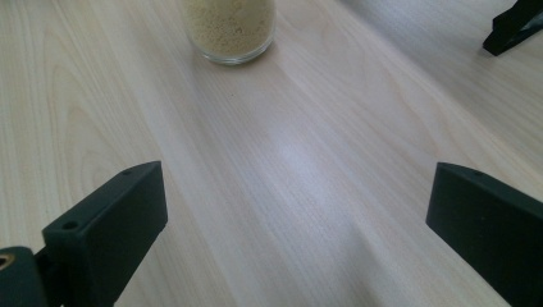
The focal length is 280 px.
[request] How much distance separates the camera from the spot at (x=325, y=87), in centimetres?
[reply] 23.0 centimetres
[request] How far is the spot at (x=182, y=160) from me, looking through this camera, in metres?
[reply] 0.194 metres
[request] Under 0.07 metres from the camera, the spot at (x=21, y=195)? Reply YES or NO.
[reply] NO
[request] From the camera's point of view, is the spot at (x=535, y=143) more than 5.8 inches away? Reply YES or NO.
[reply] YES
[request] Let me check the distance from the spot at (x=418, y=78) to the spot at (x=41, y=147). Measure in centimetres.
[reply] 30.0 centimetres
